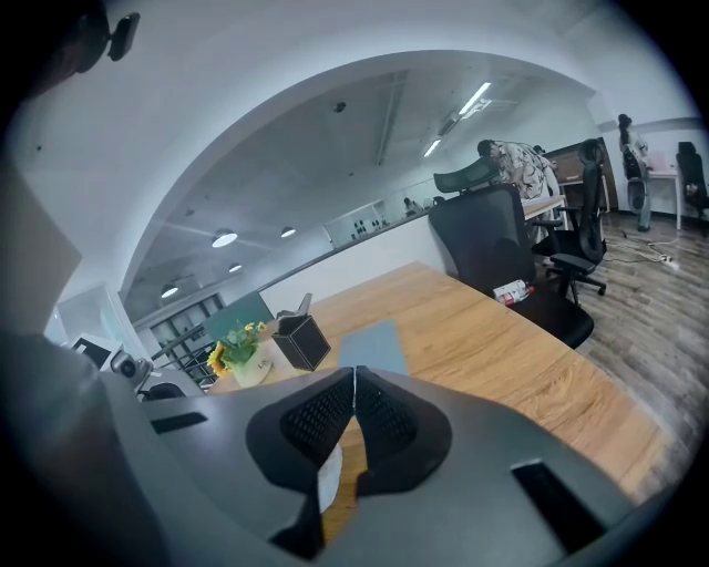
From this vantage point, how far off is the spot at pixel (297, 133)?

about 92 inches

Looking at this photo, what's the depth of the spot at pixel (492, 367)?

about 8 inches

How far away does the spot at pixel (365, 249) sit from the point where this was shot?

about 34 inches

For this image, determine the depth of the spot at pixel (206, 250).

about 140 inches

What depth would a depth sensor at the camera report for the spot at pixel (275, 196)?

about 143 inches

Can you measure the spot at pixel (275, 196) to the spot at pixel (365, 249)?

about 155 inches

